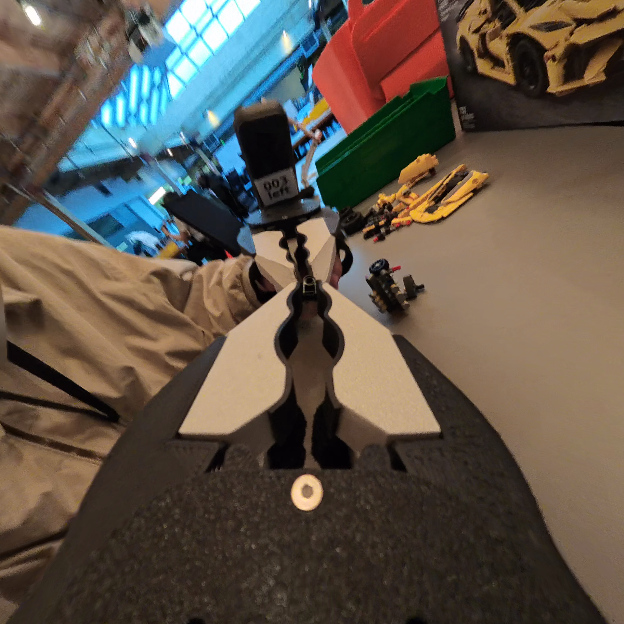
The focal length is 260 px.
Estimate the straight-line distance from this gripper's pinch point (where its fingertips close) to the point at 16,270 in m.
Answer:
0.415

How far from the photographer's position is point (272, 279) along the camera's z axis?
0.179 m

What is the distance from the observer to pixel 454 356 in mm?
219

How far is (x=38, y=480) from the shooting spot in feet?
0.874

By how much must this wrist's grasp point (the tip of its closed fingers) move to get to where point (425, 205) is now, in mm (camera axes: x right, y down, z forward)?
(174, -148, 247)

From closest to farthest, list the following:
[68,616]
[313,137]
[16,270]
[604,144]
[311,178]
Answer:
[68,616] → [604,144] → [16,270] → [313,137] → [311,178]

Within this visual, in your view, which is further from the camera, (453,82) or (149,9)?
(149,9)

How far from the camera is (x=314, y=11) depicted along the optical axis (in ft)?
15.906

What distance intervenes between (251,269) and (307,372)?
0.182 m

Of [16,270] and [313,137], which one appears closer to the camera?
[16,270]

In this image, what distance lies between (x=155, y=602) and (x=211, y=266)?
466 mm

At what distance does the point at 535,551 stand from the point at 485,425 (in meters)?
0.024

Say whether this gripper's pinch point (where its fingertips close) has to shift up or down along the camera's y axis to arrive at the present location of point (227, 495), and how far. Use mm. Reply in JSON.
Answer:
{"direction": "down", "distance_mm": 50}

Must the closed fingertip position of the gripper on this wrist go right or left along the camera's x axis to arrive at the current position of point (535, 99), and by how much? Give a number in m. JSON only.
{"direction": "right", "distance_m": 0.297}

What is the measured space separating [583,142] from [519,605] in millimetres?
447

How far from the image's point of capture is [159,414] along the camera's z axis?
68mm

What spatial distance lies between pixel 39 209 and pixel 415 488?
24.236 ft

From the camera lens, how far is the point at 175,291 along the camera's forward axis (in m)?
0.436

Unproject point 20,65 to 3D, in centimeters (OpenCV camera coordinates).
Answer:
(-338.3, -285.9, 303.7)

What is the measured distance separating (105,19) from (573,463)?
5.745m

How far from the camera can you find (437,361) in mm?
224

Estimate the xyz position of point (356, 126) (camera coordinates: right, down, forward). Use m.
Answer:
(0.137, -0.579, 0.816)

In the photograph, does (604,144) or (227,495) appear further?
(604,144)

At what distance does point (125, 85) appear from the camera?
463.4 centimetres

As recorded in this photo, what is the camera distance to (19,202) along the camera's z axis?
4656 millimetres

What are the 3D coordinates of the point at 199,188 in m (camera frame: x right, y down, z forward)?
(-1.779, -1.943, 4.135)

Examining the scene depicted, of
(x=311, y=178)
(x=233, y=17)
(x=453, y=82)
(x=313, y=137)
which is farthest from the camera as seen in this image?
(x=233, y=17)
